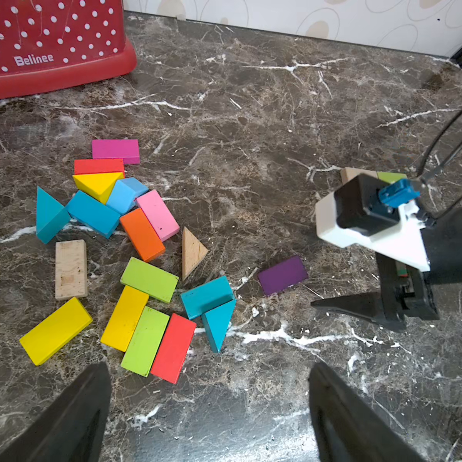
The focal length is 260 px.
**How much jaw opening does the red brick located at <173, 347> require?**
approximately 2.9 centimeters

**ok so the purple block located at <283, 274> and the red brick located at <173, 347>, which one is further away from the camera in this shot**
the purple block

